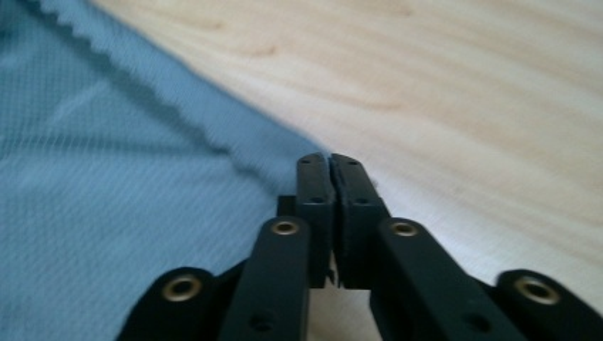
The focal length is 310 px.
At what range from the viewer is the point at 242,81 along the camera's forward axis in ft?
0.465

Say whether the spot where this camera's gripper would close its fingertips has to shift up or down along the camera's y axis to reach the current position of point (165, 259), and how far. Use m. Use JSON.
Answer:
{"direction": "down", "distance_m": 0.021}

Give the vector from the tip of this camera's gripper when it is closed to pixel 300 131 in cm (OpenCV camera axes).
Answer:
(-0.9, -2.2, 1.2)

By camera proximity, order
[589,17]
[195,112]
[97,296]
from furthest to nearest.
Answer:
1. [589,17]
2. [195,112]
3. [97,296]

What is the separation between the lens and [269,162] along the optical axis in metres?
0.107

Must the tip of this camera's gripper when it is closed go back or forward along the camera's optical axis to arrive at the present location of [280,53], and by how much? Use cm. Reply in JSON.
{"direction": "forward", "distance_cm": 3.8}

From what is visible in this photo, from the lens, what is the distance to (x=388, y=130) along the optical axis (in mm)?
131

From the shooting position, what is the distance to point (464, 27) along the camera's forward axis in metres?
0.160

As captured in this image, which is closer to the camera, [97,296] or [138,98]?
[97,296]

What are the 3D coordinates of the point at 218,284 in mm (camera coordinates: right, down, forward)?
(-16, 22, 59)

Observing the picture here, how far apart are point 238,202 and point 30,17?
154mm

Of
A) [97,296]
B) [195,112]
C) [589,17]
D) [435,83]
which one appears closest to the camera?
[97,296]

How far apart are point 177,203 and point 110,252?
2.4cm

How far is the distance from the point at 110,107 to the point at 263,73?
2.63 inches

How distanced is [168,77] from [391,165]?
0.335 ft

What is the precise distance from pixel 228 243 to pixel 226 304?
36 millimetres

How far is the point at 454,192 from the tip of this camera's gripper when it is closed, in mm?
51

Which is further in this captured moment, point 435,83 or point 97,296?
point 435,83

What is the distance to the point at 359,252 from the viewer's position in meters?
0.076

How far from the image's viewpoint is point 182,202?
101 millimetres

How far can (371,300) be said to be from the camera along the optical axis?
0.076 metres

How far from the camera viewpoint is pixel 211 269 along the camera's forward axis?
9.2 centimetres

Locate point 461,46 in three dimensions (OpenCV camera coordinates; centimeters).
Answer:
(8.0, -6.2, 15.4)

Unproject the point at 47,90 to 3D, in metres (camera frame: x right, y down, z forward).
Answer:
(-0.108, -0.034, 0.131)

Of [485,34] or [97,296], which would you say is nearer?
[97,296]

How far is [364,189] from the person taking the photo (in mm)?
83

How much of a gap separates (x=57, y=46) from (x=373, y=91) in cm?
15.1
